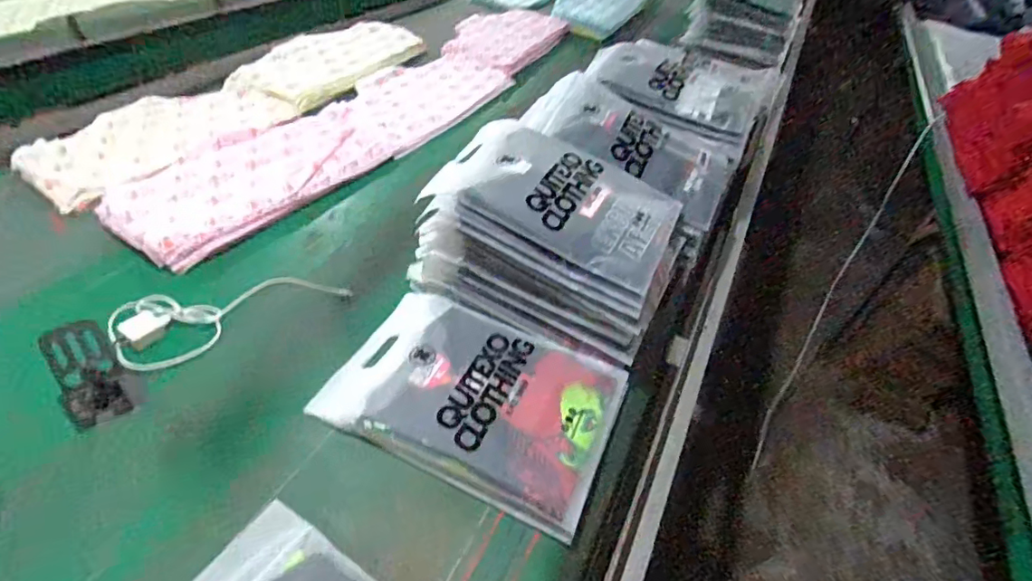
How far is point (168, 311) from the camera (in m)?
0.760
